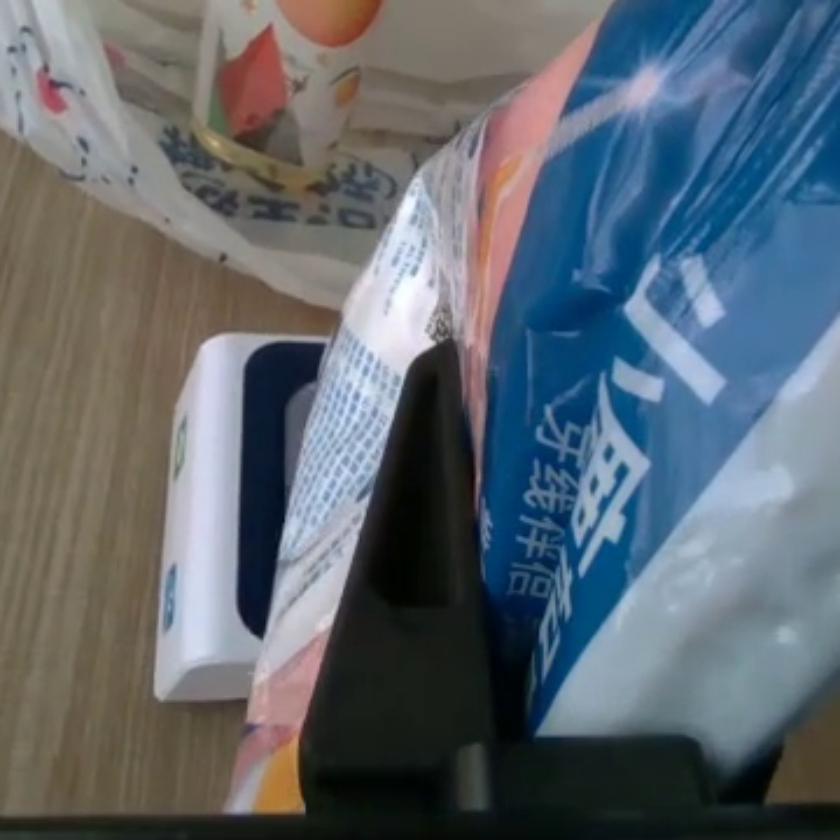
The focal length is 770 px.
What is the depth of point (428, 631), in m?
0.072
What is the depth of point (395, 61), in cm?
37.1
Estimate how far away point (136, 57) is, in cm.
31.8
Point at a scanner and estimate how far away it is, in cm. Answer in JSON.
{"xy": [218, 549], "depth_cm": 18.8}
